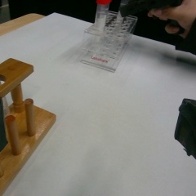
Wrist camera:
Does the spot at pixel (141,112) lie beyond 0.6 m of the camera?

Nope.

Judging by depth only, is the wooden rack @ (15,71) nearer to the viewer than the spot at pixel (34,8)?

Yep.

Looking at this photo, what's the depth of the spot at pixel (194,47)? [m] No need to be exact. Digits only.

0.42

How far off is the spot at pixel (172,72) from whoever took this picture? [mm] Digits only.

424

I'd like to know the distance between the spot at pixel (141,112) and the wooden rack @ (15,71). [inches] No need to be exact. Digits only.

8

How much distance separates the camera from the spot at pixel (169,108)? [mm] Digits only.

324

